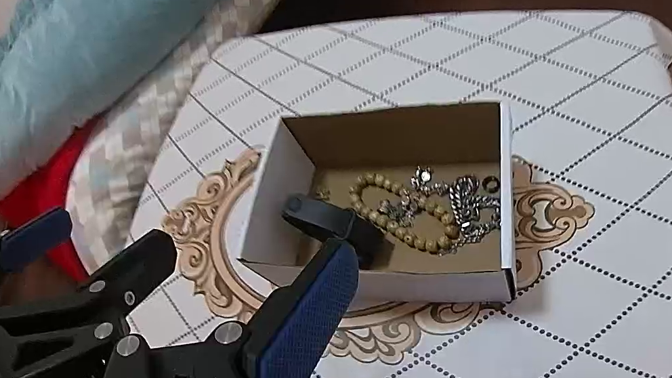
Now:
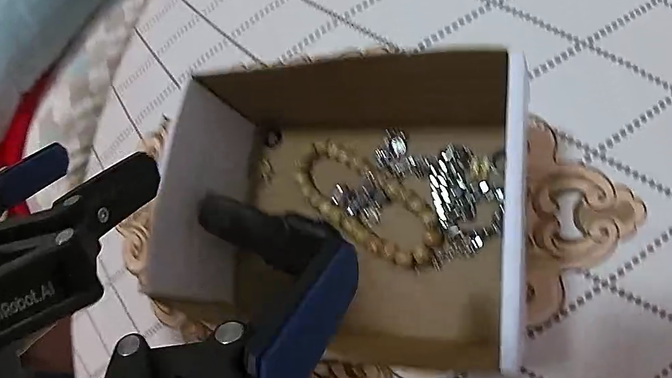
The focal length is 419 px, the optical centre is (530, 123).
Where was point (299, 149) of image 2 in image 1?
[352, 179]
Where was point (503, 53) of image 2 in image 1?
[497, 104]
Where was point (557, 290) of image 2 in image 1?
[536, 262]
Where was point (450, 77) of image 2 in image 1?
[464, 122]
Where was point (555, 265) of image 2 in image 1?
[535, 246]
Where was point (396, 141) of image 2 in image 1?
[424, 173]
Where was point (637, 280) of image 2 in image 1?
[591, 253]
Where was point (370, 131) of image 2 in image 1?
[404, 167]
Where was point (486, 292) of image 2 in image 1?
[488, 265]
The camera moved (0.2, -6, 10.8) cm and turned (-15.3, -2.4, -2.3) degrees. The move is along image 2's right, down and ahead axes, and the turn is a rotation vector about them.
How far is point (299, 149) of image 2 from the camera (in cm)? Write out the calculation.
Same point in image 1: (352, 179)
Lens distortion: too large to triangulate
Depth by eye: about 21.8 cm
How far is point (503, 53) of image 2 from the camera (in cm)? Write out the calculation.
Same point in image 1: (497, 104)
Lens distortion: small
Corrected for the turn = (497, 104) rotated by (15.3, 2.4, 2.3) degrees = (517, -13)
Disparity in y = -13 - 53 = -66 px
Pixels from centre = -13 - 123 = -136 px
Depth = (focal length * move down - pixels from centre * move ahead) / disparity = (419 * (-6) - (-136) * 10.8) / (-66) = (-2514 - (-1468.8)) / (-66) = -1045.2 / (-66) = 15.8 cm
